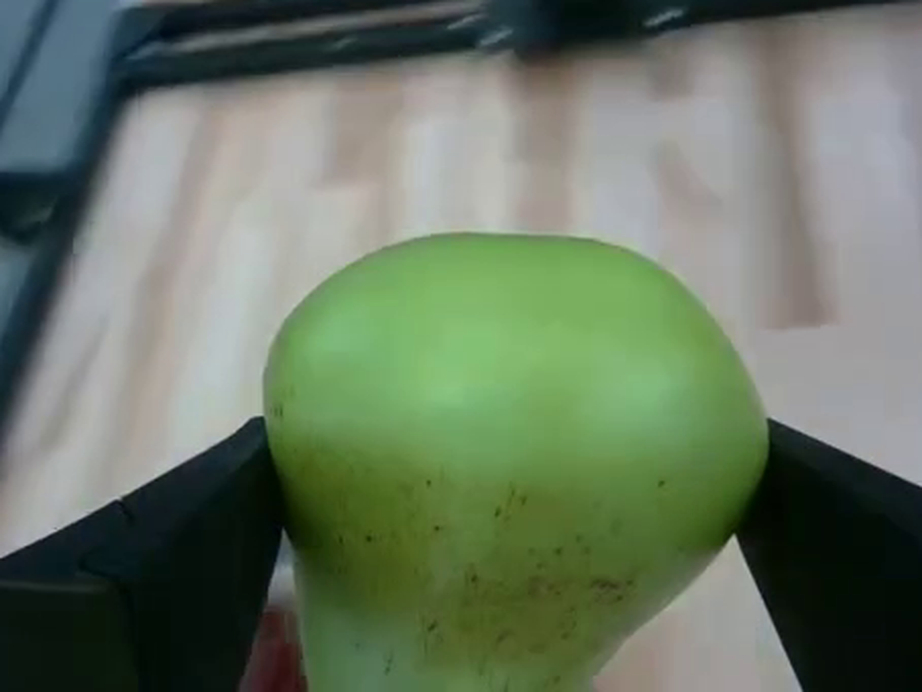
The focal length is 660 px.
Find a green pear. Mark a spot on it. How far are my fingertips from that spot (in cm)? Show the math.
Where the fingertips would meet: pixel (497, 448), depth ≈ 11.0 cm
Green pear: pixel (514, 439), depth ≈ 7.5 cm
Ahead = object depth − fingertip depth = 7.5 − 11.0 = -3.5 cm
Right of the fingertips ≈ -0.1 cm
Down from the fingertips ≈ -0.7 cm
Total distance = √(ahead² + right² + down²) = √((-3.5)² + (-0.1)² + (-0.7)²) = 3.6 cm
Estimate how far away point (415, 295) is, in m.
0.08
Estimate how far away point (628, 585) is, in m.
0.08
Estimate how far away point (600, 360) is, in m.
0.08
